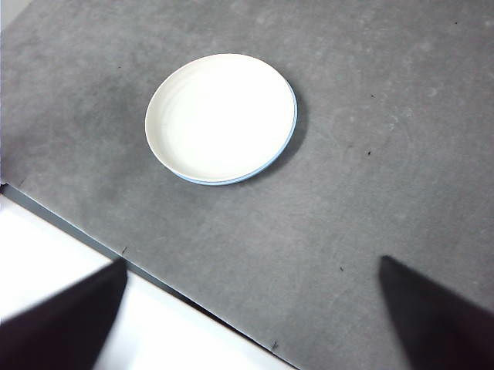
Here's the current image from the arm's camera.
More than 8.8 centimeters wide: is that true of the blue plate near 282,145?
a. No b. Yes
b.
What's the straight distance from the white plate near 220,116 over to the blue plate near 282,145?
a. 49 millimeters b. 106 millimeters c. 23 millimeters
b.
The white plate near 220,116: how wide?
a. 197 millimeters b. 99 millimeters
a.
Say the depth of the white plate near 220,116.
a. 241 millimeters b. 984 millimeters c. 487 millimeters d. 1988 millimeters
c.
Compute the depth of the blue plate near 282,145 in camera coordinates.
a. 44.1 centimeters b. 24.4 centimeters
a.
